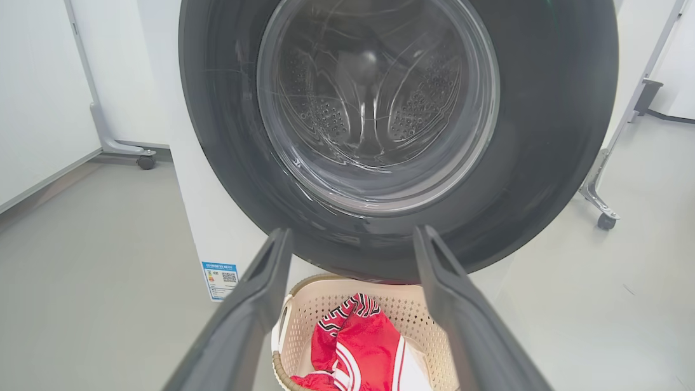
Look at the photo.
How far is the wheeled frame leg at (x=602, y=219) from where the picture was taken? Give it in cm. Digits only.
90.7

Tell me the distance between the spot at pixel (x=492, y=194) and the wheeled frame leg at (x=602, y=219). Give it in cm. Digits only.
81.2

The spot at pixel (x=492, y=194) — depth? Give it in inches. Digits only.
14.3

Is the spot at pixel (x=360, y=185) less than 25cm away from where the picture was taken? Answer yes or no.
no

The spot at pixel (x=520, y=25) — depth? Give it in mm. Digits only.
299

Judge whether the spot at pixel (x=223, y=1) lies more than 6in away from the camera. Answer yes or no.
yes

